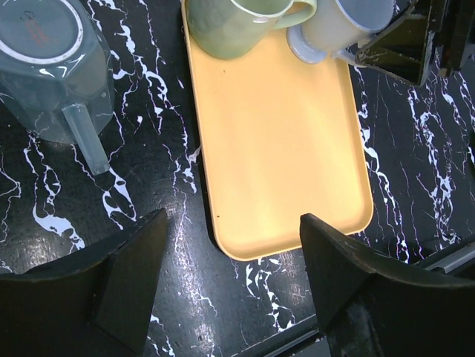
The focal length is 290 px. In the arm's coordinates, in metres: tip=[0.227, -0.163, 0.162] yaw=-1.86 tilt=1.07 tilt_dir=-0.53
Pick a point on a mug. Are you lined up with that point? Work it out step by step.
Mug: pixel (342, 24)
Spot straight below the gripper: (174, 221)
Error right in the picture ≈ 0.145 m
Error up in the picture ≈ 0.203 m
Picture right, in the arm's axes = (cos(yaw), sin(yaw)) = (cos(-1.86), sin(-1.86)) = (-0.285, -0.958)
Picture up, in the arm's axes = (-sin(yaw), cos(yaw)) = (0.958, -0.285)
Move = error right * picture right + error up * picture up = 0.145 * (-0.285, -0.958) + 0.203 * (0.958, -0.285) = (0.153, -0.197) m
New position = tip + move = (0.227, -0.163) + (0.153, -0.197) = (0.380, -0.360) m
Length of the move = sqrt(0.153^2 + (-0.197)^2) = 0.249 m
Lined up (within 0.02 m)? 0.249 >= 0.02, so no
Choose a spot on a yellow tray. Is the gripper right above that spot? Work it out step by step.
Yellow tray: pixel (279, 124)
Spot straight below the gripper: (174, 221)
Error right in the picture ≈ 0.120 m
Error up in the picture ≈ 0.117 m
Picture right, in the arm's axes = (cos(yaw), sin(yaw)) = (cos(-1.86), sin(-1.86)) = (-0.285, -0.958)
Picture up, in the arm's axes = (-sin(yaw), cos(yaw)) = (0.958, -0.285)
Move = error right * picture right + error up * picture up = 0.120 * (-0.285, -0.958) + 0.117 * (0.958, -0.285) = (0.078, -0.148) m
New position = tip + move = (0.227, -0.163) + (0.078, -0.148) = (0.305, -0.311) m
Length of the move = sqrt(0.078^2 + (-0.148)^2) = 0.167 m
Lined up (within 0.02 m)? 0.167 >= 0.02, so no
